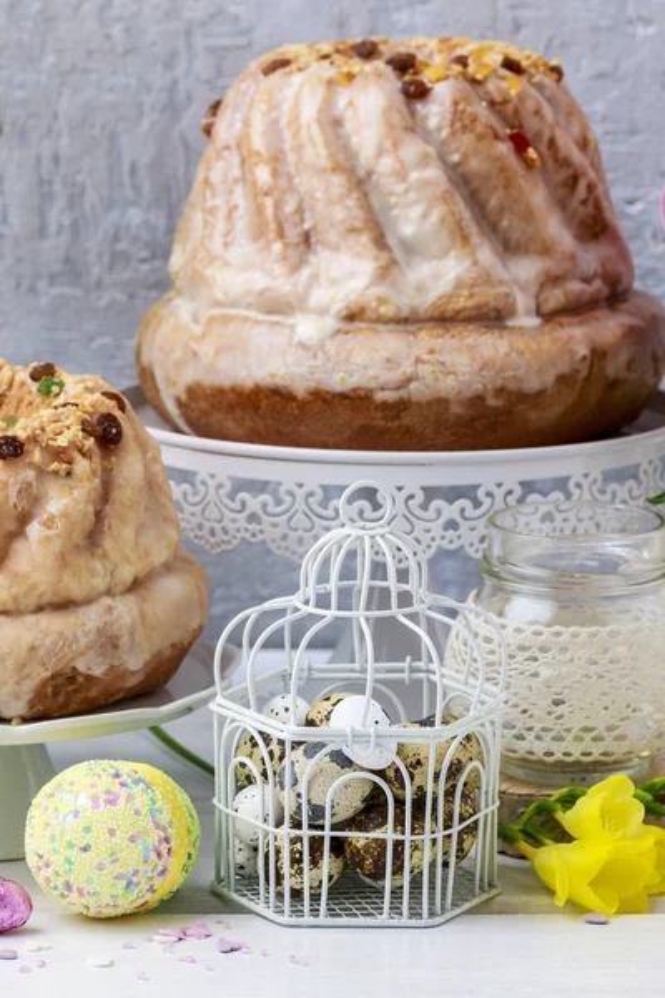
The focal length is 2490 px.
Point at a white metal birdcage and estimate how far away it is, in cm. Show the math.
Position in the image: (353, 742)
Opposite edges: (349, 922), (369, 483)
Size in pixels = √((369 − 349)² + (922 − 483)²) = 439 px
Physical size ≈ 11.2 cm
Depth = focal length × physical size ÷ size in pixels = 2490 × 11.2 ÷ 439 = 63.5 cm
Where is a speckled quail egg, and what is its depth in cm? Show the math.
Position in the image: (376, 849)
Opposite edges: (346, 857), (474, 824)
Size in pixels = √((474 − 346)² + (857 − 824)²) = 132 px
Physical size ≈ 3.3 cm
Depth = focal length × physical size ÷ size in pixels = 2490 × 3.3 ÷ 132 = 62.2 cm
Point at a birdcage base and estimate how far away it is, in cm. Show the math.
Position in the image: (361, 904)
Opposite edges: (215, 894), (497, 894)
Size in pixels = 497 − 215 = 282 px
Physical size ≈ 7.2 cm
Depth = focal length × physical size ÷ size in pixels = 2490 × 7.2 ÷ 282 = 63.6 cm
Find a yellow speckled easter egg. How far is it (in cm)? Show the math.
Position in the image: (112, 837)
Opposite edges: (25, 842), (200, 834)
Size in pixels = √((200 − 25)² + (842 − 834)²) = 175 px
Physical size ≈ 4.4 cm
Depth = focal length × physical size ÷ size in pixels = 2490 × 4.4 ÷ 175 = 62.6 cm
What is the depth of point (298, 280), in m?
0.748
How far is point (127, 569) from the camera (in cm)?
67.6
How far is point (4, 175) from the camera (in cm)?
90.1
